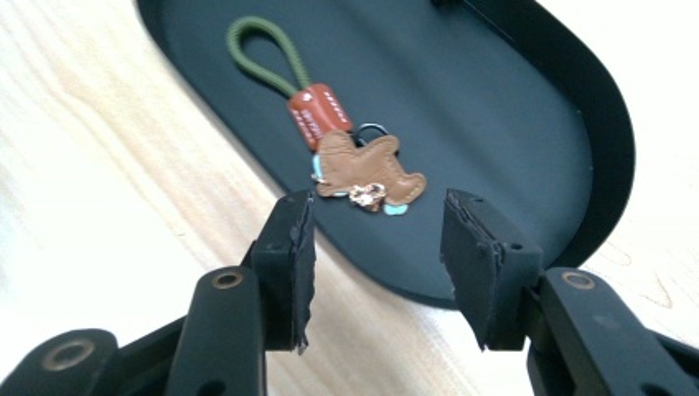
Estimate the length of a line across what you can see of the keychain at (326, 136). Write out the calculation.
True size ≈ 14.3 cm
Endpoints: (228, 45), (406, 210)
Size in the image = √((406 - 228)² + (210 - 45)²) = 243 px
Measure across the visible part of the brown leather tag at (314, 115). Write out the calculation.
True size ≈ 2.5 cm
Endpoints: (298, 125), (338, 102)
Size in the image = √((338 - 298)² + (125 - 102)²) = 46 px
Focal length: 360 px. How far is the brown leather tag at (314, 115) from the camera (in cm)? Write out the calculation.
Distance = focal length × true size / size in the image = 360 × 2.5 / 46 = 19.6 cm
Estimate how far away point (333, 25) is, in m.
0.215
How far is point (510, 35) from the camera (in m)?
0.200
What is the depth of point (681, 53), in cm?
19.4
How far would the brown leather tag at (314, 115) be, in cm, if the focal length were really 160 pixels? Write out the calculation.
Distance = focal length × true size / size in the image = 160 × 2.5 / 46 = 8.7 cm
